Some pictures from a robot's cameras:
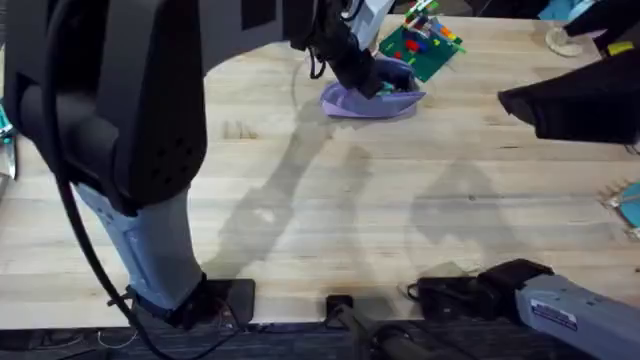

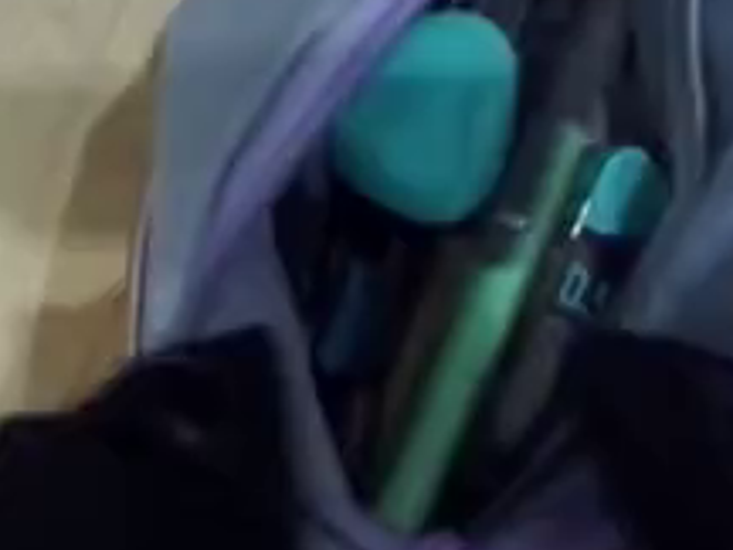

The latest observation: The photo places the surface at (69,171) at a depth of 0.272 meters.
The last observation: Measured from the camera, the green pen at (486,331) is 0.245 meters away.
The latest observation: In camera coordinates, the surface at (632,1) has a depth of 0.253 meters.
